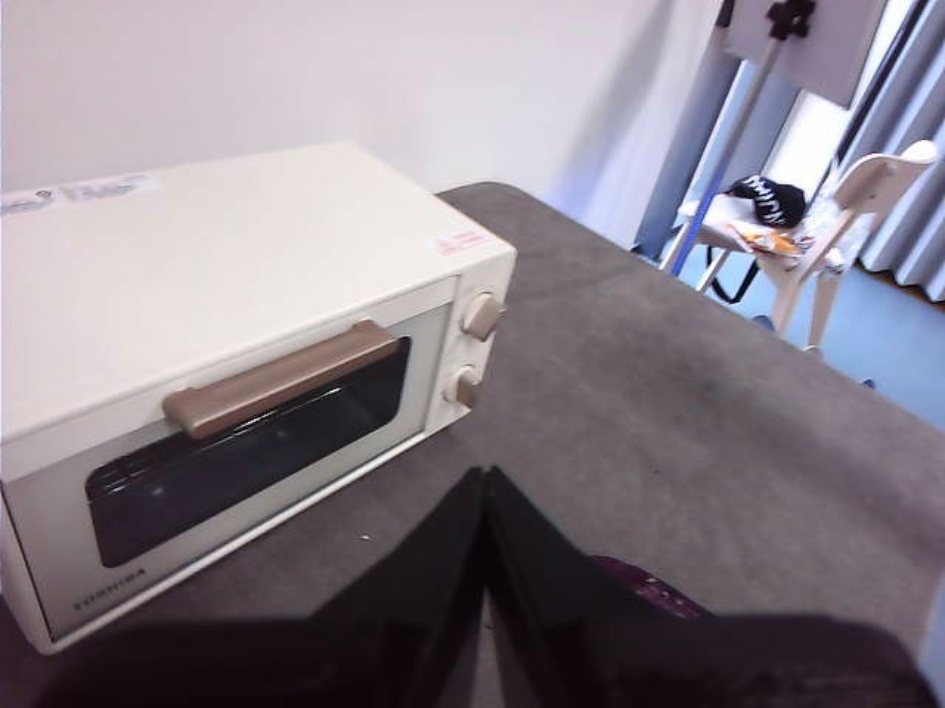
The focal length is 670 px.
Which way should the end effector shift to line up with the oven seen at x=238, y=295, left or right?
left
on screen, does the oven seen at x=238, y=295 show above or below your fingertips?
above
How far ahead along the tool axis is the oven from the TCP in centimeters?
27.5
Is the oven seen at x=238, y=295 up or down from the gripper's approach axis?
down
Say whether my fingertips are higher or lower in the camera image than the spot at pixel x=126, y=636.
higher
